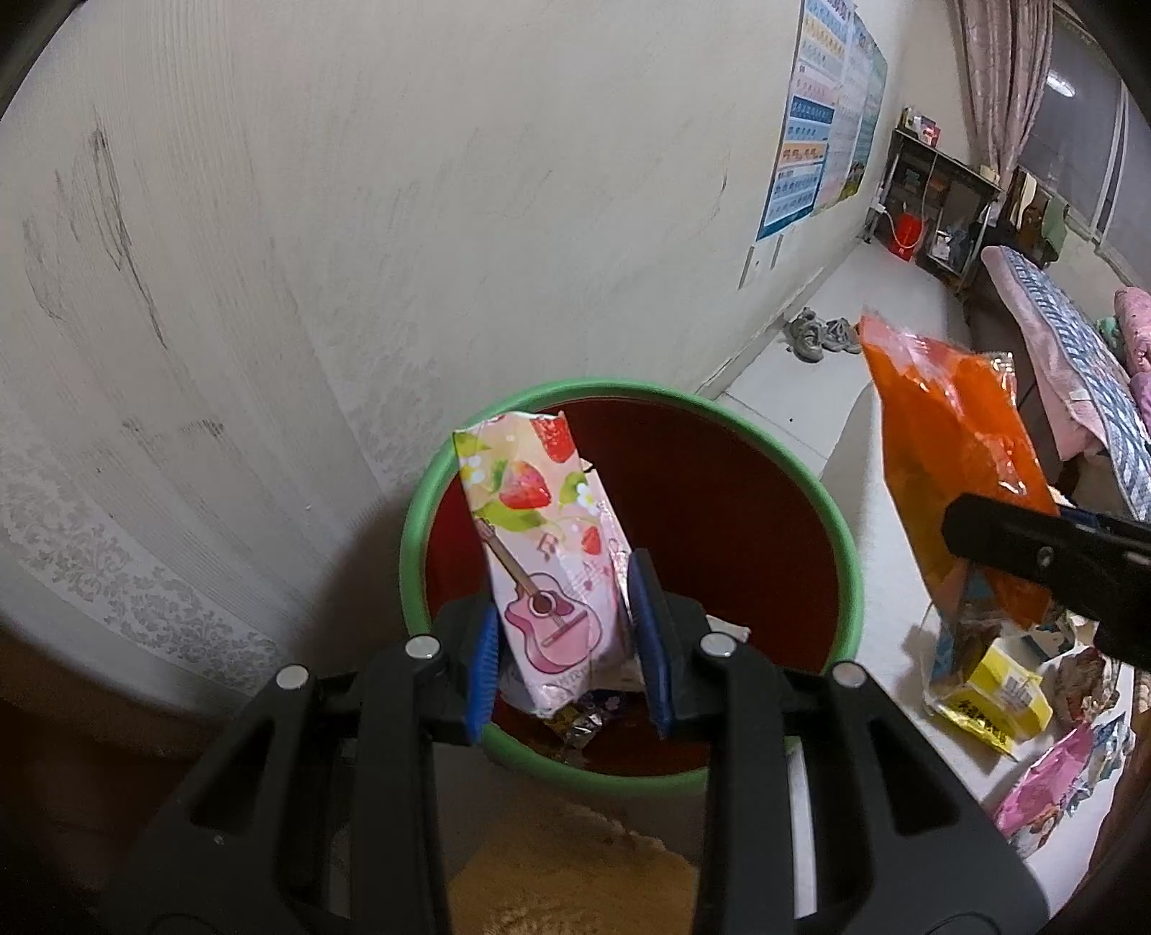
The estimated width of the pink foil snack bag is 2.9 cm.
The pink foil snack bag has a depth from the camera of 10.3 cm.
